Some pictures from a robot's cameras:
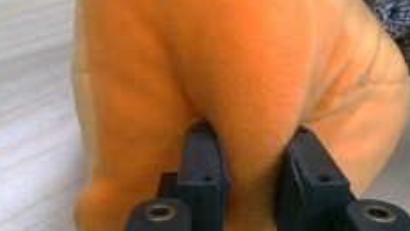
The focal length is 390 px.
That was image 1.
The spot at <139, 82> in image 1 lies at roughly 9.6 cm from the camera.
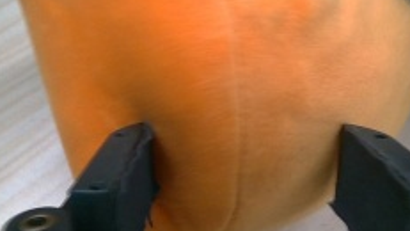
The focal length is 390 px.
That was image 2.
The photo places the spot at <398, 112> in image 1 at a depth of 12.2 cm.
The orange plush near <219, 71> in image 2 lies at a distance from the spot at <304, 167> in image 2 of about 3.2 cm.
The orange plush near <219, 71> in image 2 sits 9.5 cm from the camera.
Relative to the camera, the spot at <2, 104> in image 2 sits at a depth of 18.0 cm.
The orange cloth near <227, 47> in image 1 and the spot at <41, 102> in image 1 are 11.6 cm apart.
